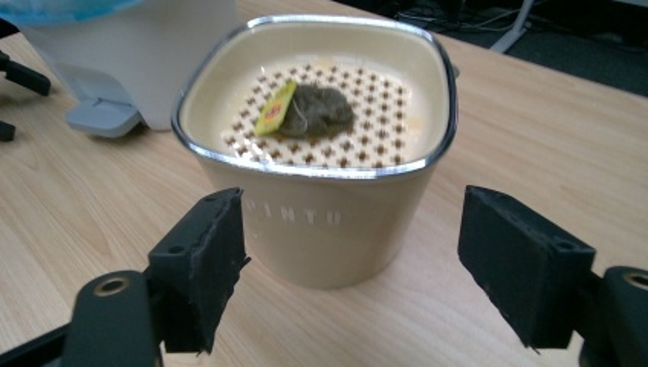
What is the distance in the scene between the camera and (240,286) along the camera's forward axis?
9.50 inches

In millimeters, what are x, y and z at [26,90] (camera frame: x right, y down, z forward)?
(-363, -113, 403)

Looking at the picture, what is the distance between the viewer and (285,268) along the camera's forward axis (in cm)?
22.3

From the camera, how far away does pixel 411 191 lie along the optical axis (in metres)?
0.162

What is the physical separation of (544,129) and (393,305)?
0.254 metres

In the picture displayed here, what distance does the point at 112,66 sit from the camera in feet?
0.936

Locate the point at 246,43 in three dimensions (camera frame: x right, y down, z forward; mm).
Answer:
(-51, -92, 219)

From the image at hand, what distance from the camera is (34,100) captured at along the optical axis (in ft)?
1.283

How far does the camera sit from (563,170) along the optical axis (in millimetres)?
306

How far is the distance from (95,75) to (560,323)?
1.229 ft

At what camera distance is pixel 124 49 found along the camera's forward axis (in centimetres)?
27.4

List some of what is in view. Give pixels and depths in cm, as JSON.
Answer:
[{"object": "used tea bag", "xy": [318, 110], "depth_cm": 18.4}, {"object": "container wall", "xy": [382, 222], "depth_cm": 17.7}]

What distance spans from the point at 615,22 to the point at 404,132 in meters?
2.209

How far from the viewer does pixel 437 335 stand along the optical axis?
0.713 feet

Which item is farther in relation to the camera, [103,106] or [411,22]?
[411,22]

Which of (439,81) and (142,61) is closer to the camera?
(439,81)

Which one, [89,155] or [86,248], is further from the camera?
[89,155]

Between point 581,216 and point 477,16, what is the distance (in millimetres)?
1998
